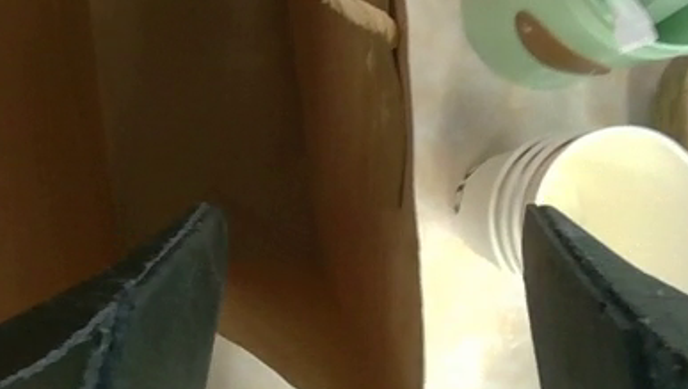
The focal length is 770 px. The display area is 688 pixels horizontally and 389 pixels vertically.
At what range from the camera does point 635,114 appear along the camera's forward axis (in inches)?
19.73

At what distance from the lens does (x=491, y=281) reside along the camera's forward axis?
490mm

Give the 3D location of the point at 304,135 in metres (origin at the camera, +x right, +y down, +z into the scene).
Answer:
(-0.022, -0.035, 0.449)

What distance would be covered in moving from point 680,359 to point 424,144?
40.6 cm

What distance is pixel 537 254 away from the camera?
135 millimetres

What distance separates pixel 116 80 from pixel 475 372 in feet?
0.92

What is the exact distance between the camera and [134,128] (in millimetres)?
443

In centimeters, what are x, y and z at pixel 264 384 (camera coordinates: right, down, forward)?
(-4.7, 11.1, 46.8)

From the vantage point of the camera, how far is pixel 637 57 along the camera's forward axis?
1.168 feet

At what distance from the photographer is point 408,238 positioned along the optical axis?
0.16 metres

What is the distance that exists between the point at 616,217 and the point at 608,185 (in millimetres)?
20

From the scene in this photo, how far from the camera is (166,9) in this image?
44.4 centimetres

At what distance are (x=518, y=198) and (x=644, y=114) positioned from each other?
200 millimetres

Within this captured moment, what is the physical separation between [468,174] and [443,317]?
9.0 cm

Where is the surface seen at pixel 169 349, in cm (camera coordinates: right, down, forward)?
(-2.4, 2.2, 11.2)

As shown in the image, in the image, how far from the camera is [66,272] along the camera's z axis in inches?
11.94

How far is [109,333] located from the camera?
0.295ft

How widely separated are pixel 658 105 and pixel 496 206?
0.15 meters
